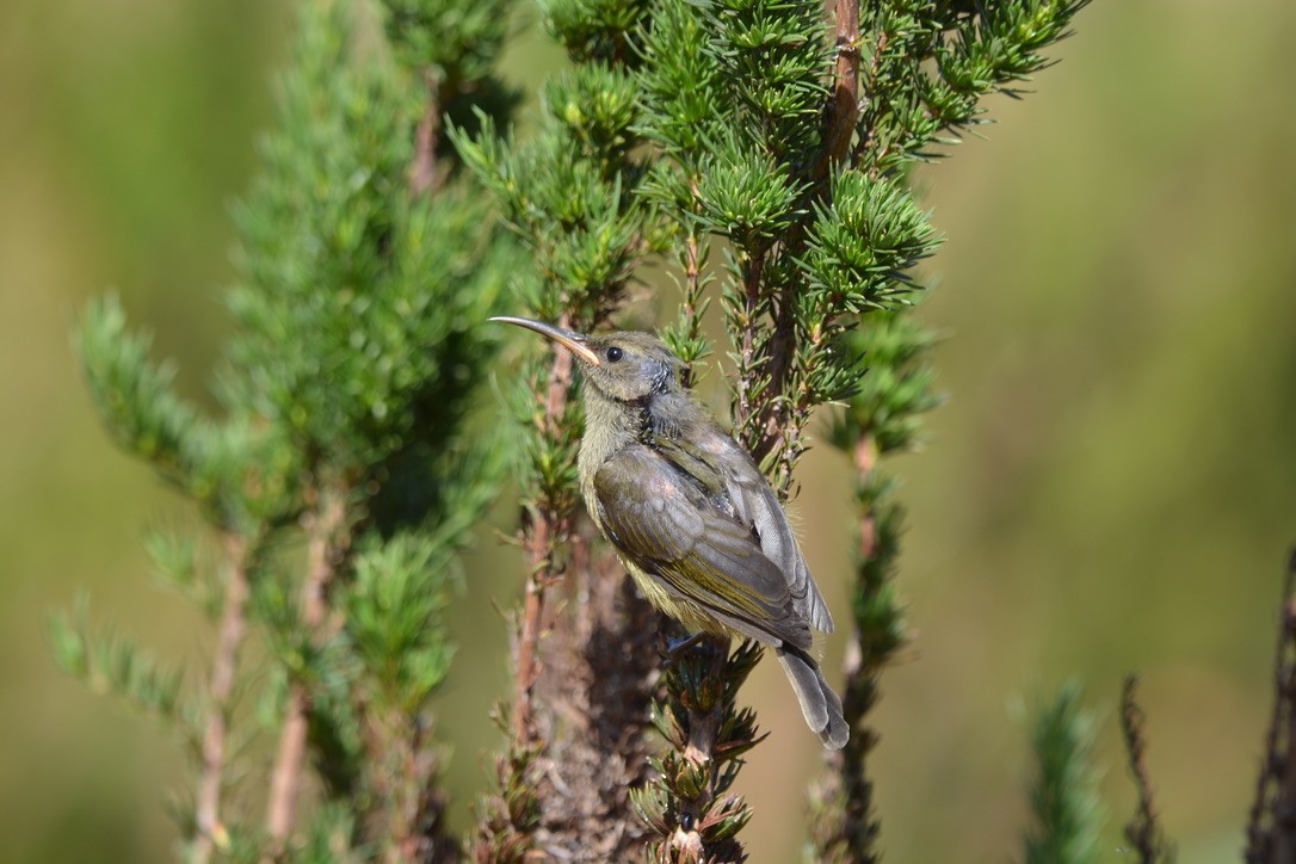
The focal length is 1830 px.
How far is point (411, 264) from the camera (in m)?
0.392
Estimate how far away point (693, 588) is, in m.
0.369
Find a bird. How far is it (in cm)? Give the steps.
Position in the image: (693, 511)
Endpoints: (534, 320), (845, 740)
Apparent size = √((845 - 534)² + (740 - 320)²) = 523 px
Physical size ≈ 10.8 cm
Depth = focal length · physical size / apparent size = 1830 · 10.8 / 523 = 37.8 cm
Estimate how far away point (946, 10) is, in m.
0.325
